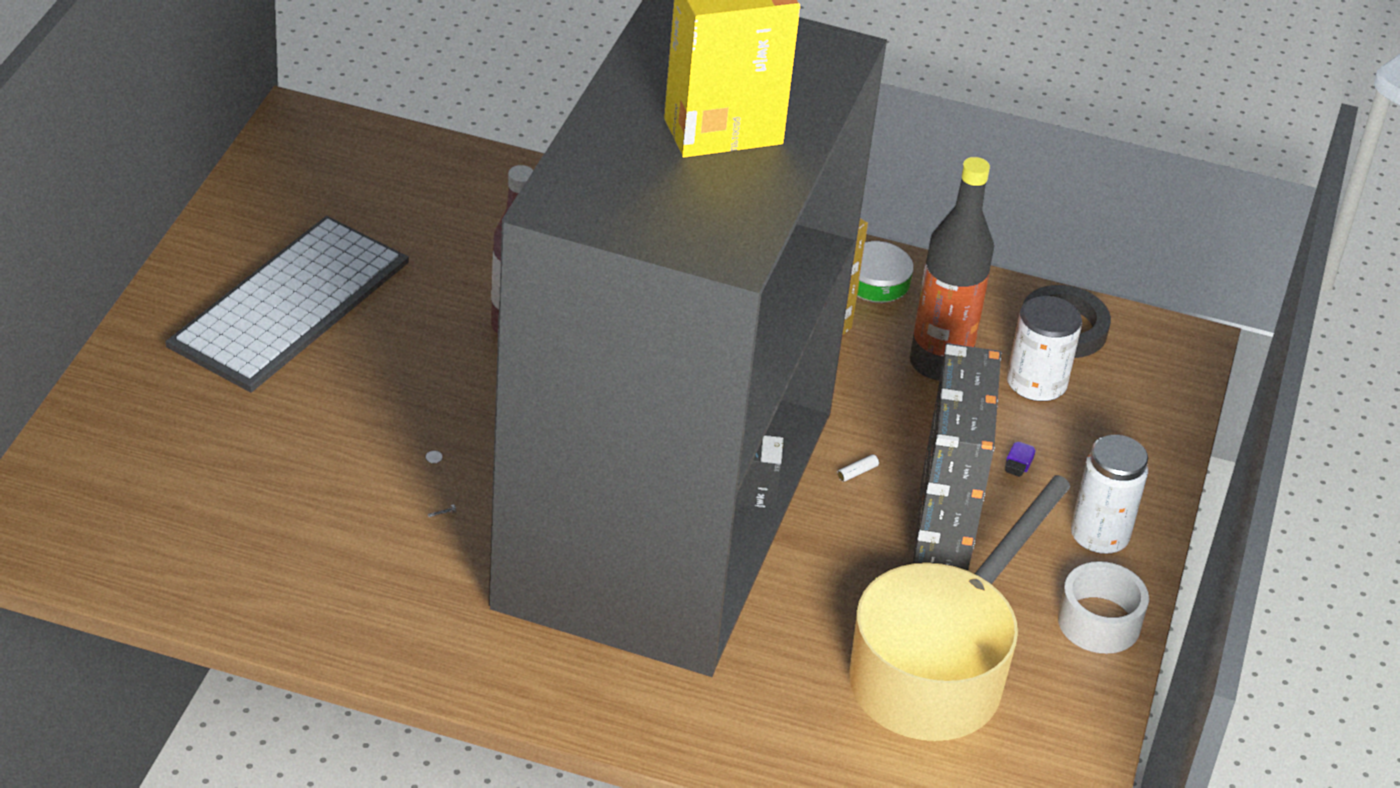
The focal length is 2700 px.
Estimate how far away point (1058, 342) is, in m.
3.189
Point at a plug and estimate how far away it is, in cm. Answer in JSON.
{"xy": [1019, 459], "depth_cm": 315.7}
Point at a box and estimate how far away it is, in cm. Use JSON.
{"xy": [958, 456], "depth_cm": 289.2}
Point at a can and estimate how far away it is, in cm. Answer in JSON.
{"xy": [1044, 348], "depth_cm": 319.6}
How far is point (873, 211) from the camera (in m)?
4.420
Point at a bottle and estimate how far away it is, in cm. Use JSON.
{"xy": [954, 275], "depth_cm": 315.8}
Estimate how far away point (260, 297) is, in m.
3.260
